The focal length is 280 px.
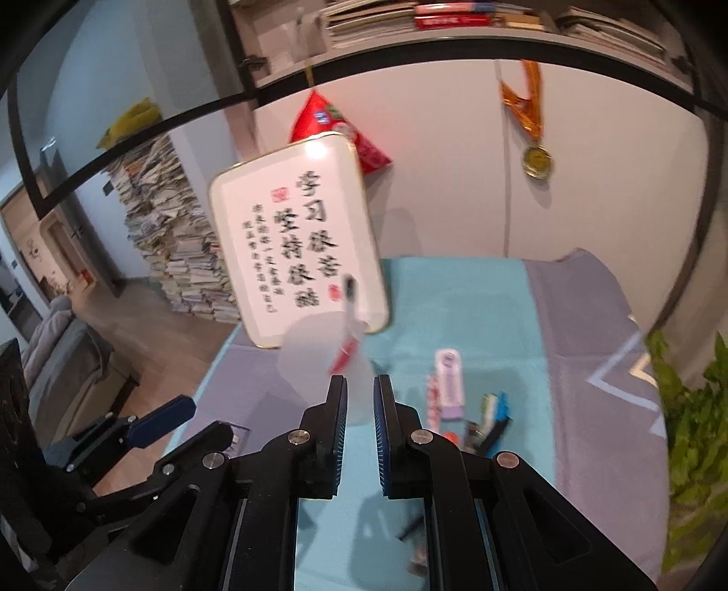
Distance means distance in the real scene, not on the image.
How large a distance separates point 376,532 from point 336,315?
193mm

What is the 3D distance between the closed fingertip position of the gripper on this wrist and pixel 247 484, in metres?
0.08

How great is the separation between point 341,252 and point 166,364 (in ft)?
4.63

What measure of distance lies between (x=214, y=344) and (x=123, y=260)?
83.29 inches

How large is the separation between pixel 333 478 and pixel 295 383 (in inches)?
5.90

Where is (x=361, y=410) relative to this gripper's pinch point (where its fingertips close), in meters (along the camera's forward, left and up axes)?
(0.121, 0.002, -0.057)

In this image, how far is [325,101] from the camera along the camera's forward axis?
1.358 ft

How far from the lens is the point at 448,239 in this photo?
59.4 centimetres

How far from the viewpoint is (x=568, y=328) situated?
0.27m

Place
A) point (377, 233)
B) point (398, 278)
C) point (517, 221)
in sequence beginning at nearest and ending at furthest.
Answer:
point (398, 278), point (517, 221), point (377, 233)

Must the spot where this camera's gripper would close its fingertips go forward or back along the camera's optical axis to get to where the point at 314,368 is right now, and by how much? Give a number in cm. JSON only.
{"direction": "forward", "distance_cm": 8.2}

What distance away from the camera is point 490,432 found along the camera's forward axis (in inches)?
8.14

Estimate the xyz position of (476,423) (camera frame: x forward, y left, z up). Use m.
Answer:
(0.231, -0.107, -0.105)

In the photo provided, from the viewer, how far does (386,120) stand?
0.44 m

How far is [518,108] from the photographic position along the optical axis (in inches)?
13.09

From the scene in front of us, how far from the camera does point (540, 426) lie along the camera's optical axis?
208mm

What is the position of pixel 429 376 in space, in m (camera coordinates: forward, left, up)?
(0.281, -0.071, -0.069)

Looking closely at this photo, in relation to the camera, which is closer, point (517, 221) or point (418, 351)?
point (418, 351)

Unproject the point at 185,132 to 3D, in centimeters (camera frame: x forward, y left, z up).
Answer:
(49.5, 44.1, 44.8)

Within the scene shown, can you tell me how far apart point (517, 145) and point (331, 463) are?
558mm

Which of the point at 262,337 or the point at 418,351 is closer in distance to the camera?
the point at 418,351

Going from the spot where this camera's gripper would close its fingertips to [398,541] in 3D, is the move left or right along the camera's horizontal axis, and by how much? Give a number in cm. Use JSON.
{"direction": "right", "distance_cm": 2.9}

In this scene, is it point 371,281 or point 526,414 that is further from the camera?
point 371,281

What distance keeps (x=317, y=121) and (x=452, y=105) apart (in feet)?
0.80

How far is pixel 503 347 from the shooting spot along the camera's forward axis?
0.924ft

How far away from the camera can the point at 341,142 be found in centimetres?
27.1

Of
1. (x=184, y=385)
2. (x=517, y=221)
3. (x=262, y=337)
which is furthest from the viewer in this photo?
(x=184, y=385)
